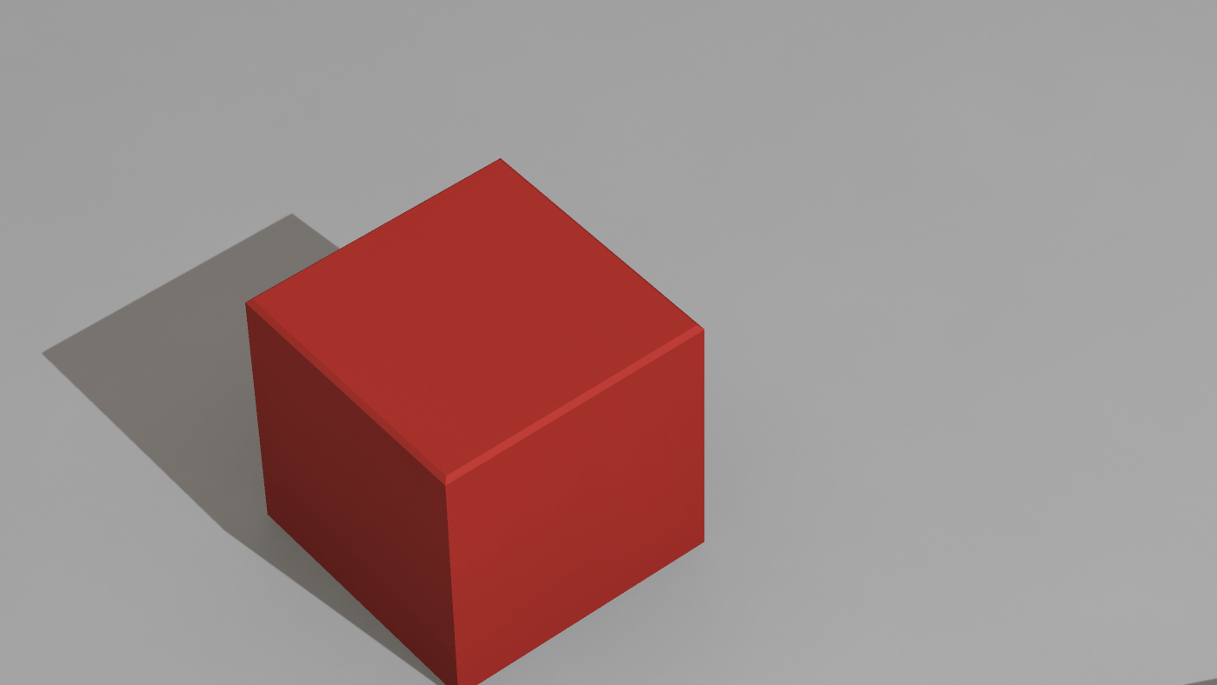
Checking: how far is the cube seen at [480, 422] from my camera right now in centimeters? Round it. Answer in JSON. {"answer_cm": 67}
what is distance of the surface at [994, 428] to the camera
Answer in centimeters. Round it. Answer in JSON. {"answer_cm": 74}
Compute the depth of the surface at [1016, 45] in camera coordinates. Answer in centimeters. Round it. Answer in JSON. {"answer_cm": 81}
